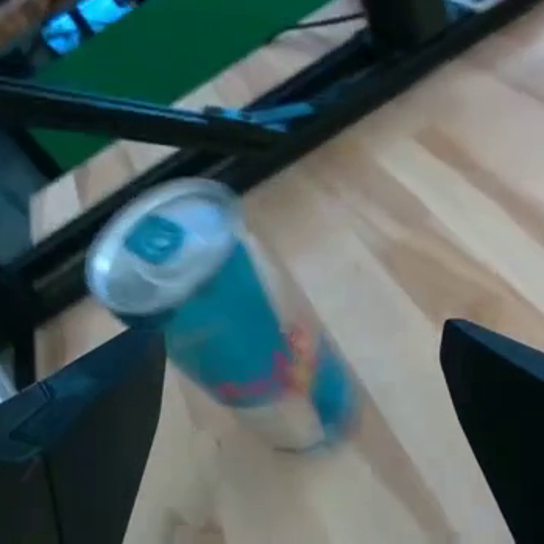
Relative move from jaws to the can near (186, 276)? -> Left by 3.5 cm; up by 0.0 cm; forward by 4.0 cm.
